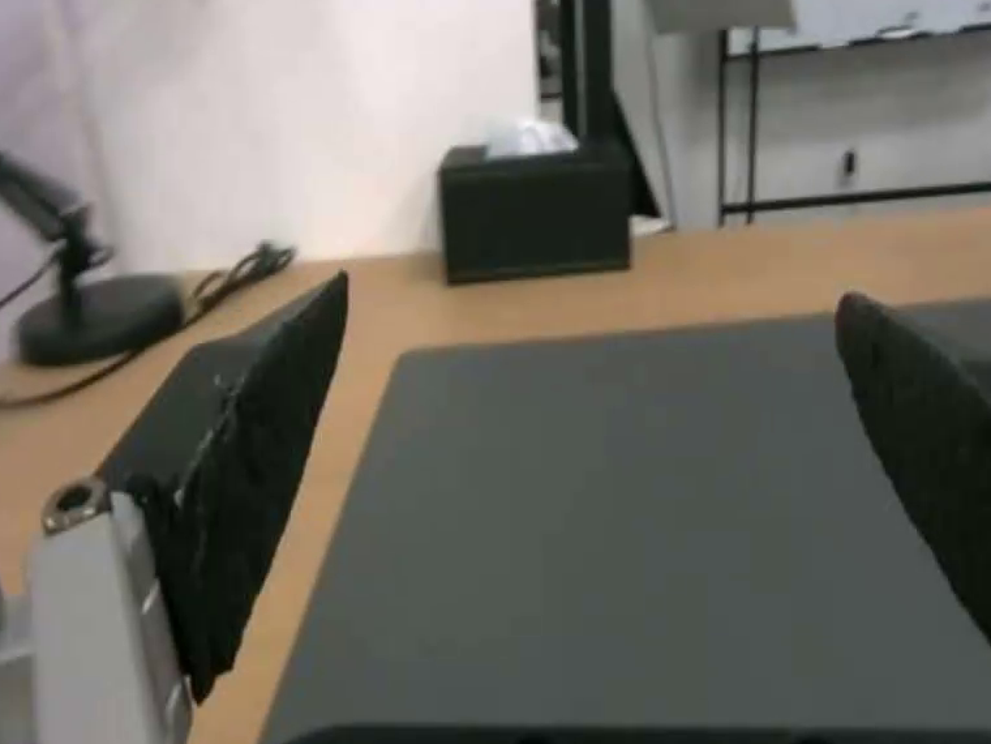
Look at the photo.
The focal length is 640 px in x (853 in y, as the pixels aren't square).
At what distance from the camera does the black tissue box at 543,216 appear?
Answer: 0.666 m
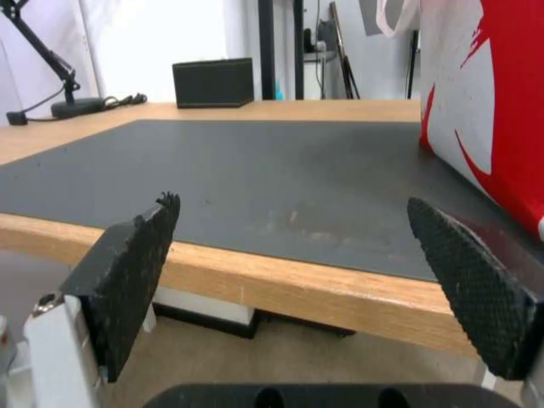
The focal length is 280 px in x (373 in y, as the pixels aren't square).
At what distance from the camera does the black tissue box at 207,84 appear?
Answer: 0.768 m
